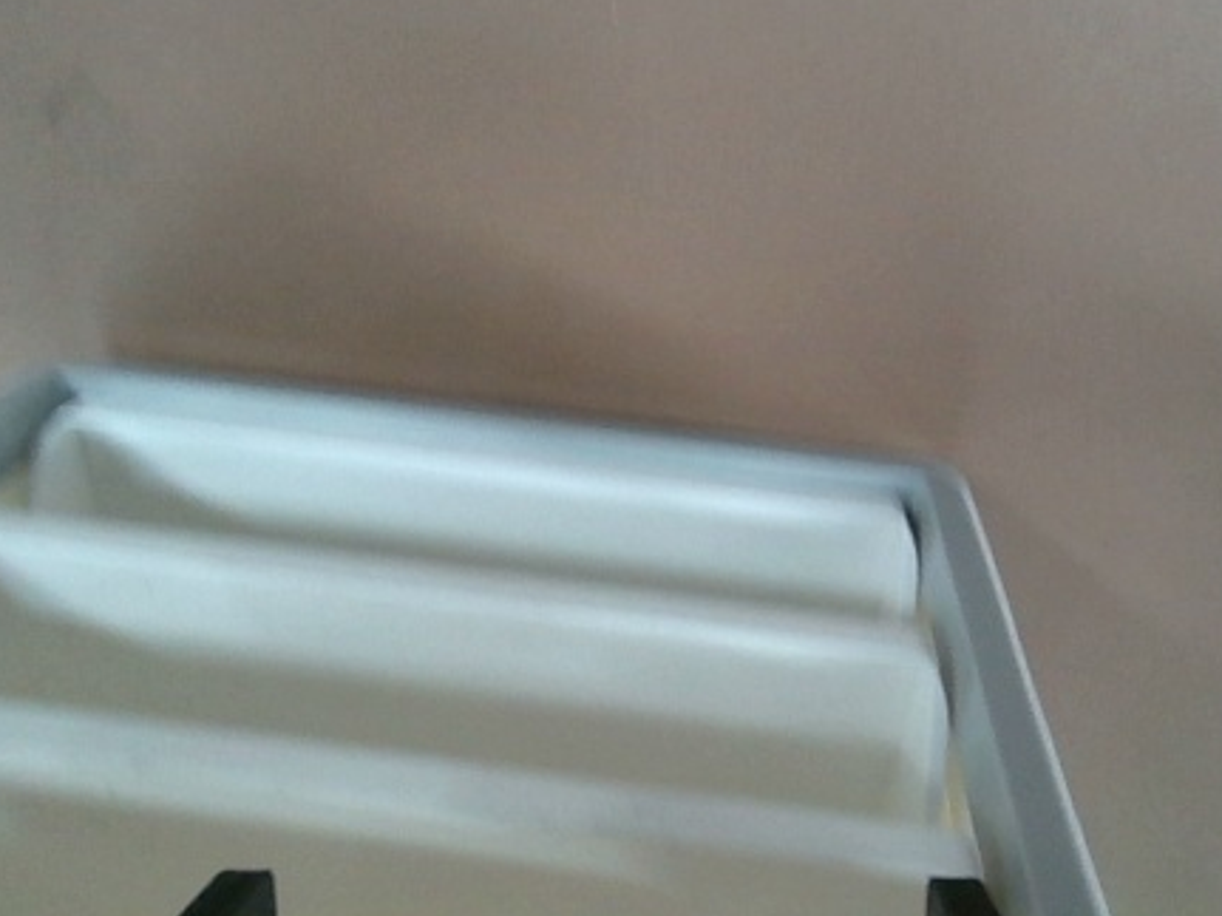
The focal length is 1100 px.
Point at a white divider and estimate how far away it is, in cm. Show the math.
Location: (837, 551)
Edge pixels: (39, 454), (914, 558)
Apparent size = √((914 − 39)² + (558 − 454)²) = 881 px
Actual size ≈ 25.2 cm
Depth = focal length × actual size / apparent size = 1100 × 25.2 / 881 = 31.5 cm
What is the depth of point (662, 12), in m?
0.275
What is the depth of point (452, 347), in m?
0.327
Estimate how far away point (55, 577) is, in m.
0.268
